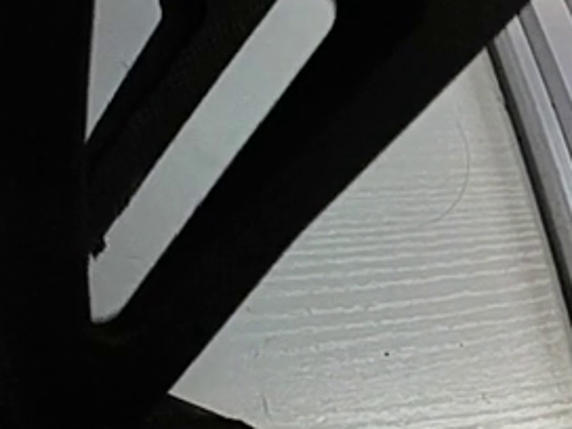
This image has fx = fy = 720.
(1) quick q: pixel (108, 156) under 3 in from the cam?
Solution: No
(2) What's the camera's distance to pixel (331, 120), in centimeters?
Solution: Estimated at 7.8 cm.
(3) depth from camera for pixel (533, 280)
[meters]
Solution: Close to 0.240 m.
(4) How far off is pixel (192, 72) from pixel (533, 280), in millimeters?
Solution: ~165 mm
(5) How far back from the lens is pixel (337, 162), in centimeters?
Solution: Somewhere near 8.1 cm.
